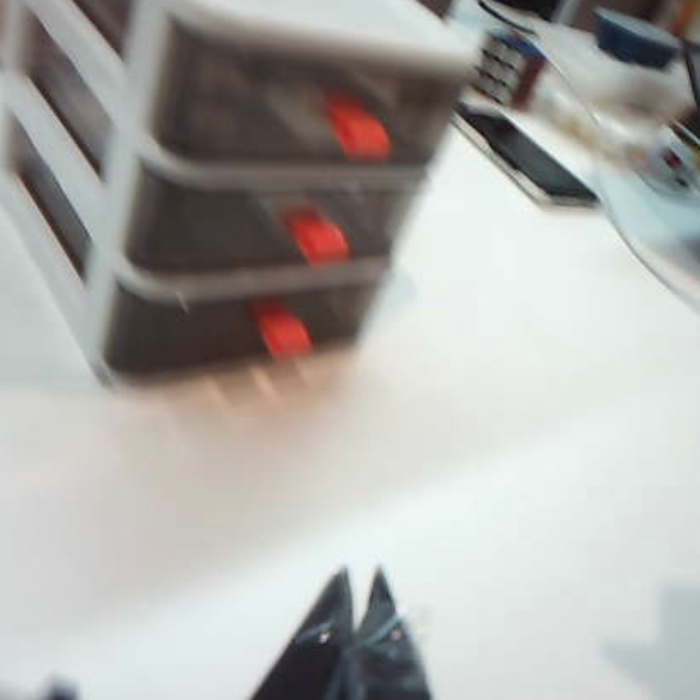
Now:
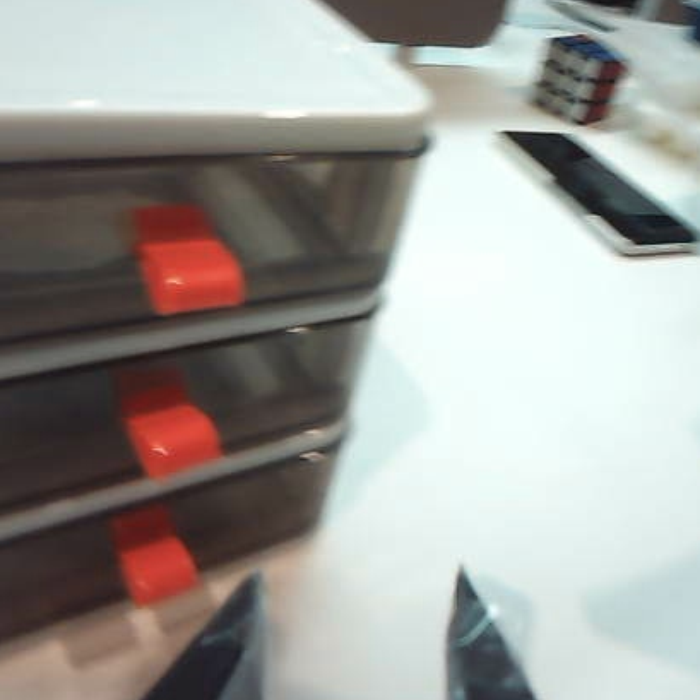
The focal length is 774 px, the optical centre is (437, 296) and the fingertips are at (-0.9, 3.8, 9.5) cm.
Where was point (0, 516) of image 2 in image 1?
[215, 274]
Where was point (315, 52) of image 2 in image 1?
[401, 15]
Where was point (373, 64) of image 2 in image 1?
[436, 26]
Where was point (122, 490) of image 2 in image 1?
[279, 275]
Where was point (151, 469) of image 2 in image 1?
[307, 258]
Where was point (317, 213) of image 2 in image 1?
[389, 122]
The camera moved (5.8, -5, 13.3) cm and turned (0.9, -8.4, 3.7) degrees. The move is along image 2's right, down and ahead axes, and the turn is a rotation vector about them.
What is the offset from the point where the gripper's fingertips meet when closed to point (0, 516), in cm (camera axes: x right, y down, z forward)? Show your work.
Same point in image 1: (215, 274)
Lens distortion: small
With the camera's turn undone = (215, 274) rotated by (-0.9, 8.4, -3.7) degrees = (333, 297)
Shift in x = 333 - 0 = 333 px
Pixels from centre = 333 - 437 = -104 px
Depth = (focal length × move right - pixels from centre × move ahead) / shift = (774 × 5.8 - (-104) × 13.3) / 333 = (4489.2 - (-1383.2)) / 333 = 5872.4 / 333 = 17.6 cm
Right of the camera ≈ -9.8 cm
Down from the camera ≈ 4.9 cm
Offset = (right, down, depth) - fingertips = (-9.8, 4.9, 17.6) - (-0.9, 3.8, 9.5) = (-8.9, 1.1, 8.1) cm
Would closing now pinch that exact spot? no
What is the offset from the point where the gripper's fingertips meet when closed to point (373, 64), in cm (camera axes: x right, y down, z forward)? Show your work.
Same point in image 1: (436, 26)
Lens distortion: small
With the camera's turn undone = (436, 26) rotated by (-0.9, 8.4, -3.7) degrees = (533, 34)
Shift in x = 533 - 373 = 160 px
Pixels from centre = 533 - 437 = 96 px
Depth = (focal length × move right - pixels from centre × move ahead) / shift = (774 × 5.8 - 96 × 13.3) / 160 = (4489.2 - 1276.8) / 160 = 3212.4 / 160 = 20.1 cm
Right of the camera = (x - centre x) × depth / focal length = (373 - 437) × 20.1 / 774 = -1.7 cm
Down from the camera = (y - centre y) × depth / focal length = (64 - 296) × 20.1 / 774 = -6.0 cm
Offset = (right, down, depth) - fingertips = (-1.7, -6.0, 20.1) - (-0.9, 3.8, 9.5) = (-0.8, -9.8, 10.6) cm
Would closing now pinch that exact spot? no
